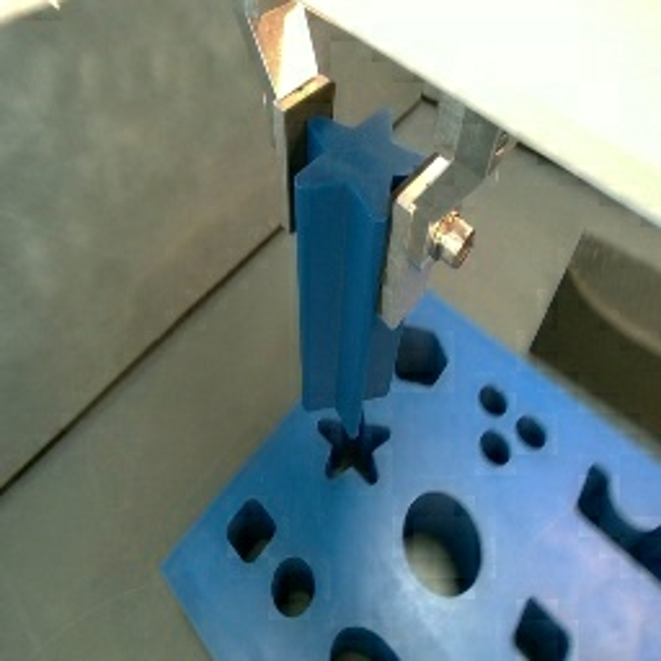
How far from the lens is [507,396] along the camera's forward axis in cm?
26.9

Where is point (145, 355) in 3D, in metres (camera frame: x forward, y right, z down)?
(0.350, -0.153, 0.014)

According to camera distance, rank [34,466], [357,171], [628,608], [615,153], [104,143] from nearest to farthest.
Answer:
1. [615,153]
2. [357,171]
3. [628,608]
4. [34,466]
5. [104,143]

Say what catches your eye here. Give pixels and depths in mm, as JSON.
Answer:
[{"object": "blue block", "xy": [556, 530], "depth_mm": 225}, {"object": "star peg", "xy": [344, 290], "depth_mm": 140}]

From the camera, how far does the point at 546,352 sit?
13.38 inches

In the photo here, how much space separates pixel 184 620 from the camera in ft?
0.811

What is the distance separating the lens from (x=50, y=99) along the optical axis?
309 millimetres

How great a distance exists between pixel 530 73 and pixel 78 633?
0.306 meters

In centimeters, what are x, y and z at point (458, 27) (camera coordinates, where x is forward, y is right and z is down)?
(7.6, 2.6, -4.4)

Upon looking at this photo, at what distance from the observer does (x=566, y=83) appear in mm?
67

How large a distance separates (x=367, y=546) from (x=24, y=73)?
1.148ft

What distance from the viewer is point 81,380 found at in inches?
12.40

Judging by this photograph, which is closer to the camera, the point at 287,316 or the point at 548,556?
the point at 548,556

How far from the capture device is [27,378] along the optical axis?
295mm

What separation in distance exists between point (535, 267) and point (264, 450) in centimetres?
31.3

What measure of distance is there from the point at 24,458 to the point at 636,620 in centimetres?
38.9

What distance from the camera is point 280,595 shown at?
0.749 ft

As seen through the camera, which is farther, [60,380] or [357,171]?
[60,380]
